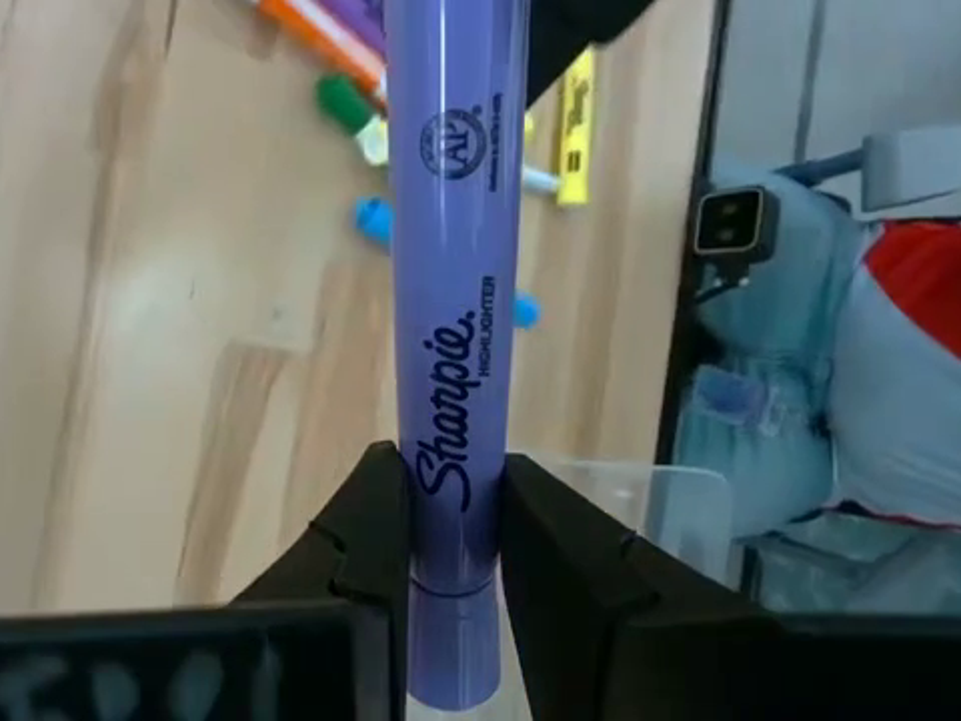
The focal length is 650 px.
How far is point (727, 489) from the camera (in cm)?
36.2
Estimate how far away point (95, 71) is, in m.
0.257
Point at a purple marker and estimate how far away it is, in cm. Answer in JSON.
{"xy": [457, 39], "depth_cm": 7.2}
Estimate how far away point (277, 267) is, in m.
0.302
